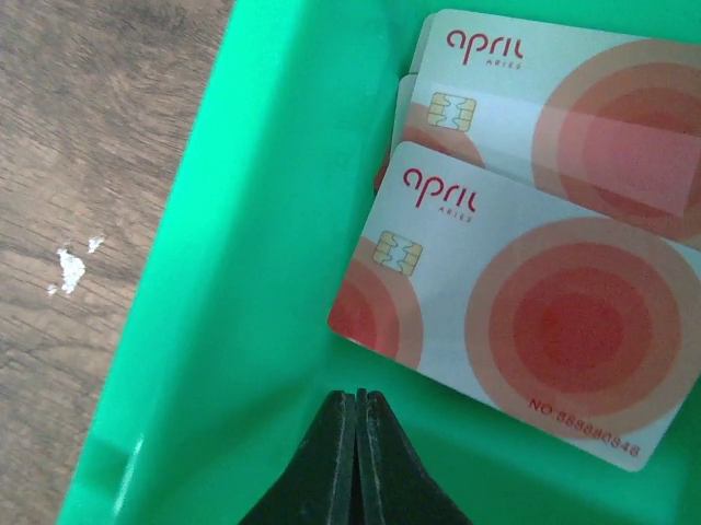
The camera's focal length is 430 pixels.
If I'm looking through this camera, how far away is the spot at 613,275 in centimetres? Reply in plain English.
It's about 10 cm away.
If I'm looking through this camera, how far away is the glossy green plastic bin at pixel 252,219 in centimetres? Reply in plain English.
It's about 6 cm away.
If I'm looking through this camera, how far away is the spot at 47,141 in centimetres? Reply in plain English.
It's about 16 cm away.
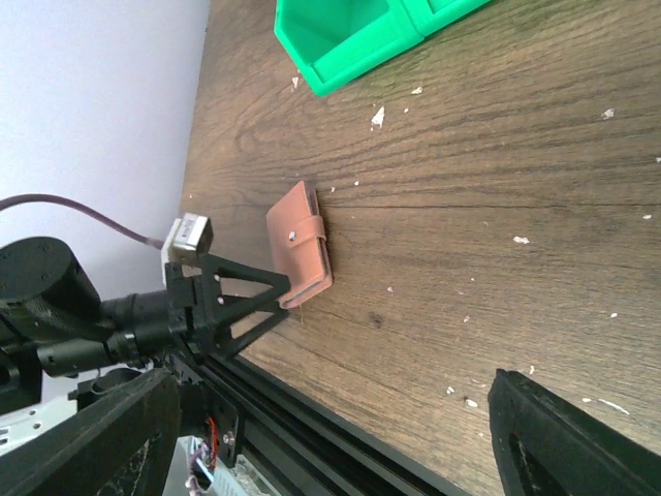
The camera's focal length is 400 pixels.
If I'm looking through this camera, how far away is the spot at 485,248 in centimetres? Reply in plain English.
It's about 25 cm away.
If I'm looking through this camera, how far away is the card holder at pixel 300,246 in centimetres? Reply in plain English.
It's about 39 cm away.
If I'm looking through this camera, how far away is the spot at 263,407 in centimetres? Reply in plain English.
It's about 44 cm away.
